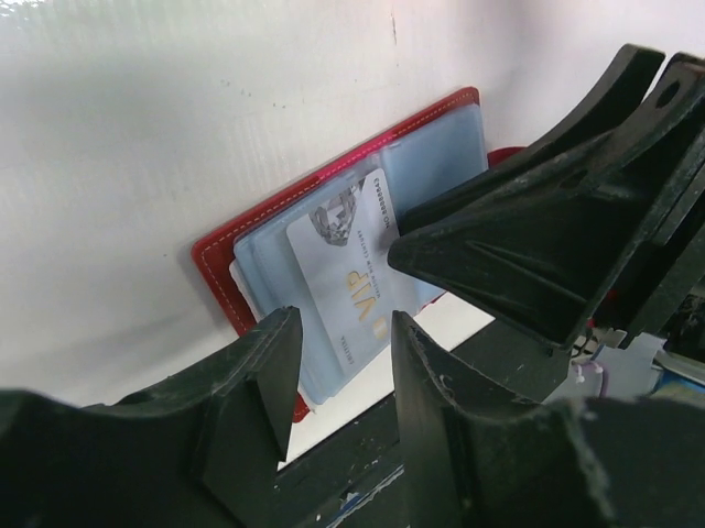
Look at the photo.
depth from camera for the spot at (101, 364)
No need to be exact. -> about 15 centimeters
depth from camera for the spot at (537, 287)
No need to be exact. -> about 17 centimeters
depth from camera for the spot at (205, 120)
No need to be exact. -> about 14 centimeters
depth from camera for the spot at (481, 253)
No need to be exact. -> about 17 centimeters
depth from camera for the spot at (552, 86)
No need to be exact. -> about 26 centimeters
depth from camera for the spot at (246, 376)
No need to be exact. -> about 9 centimeters
